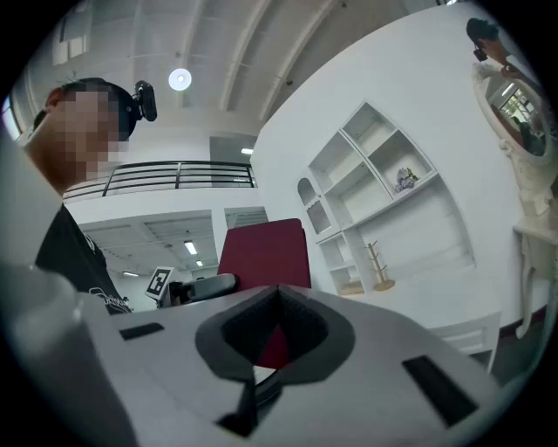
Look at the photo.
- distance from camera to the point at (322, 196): 100.6 cm
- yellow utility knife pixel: not found
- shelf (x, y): (375, 188)
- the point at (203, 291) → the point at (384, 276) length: 119.0 cm
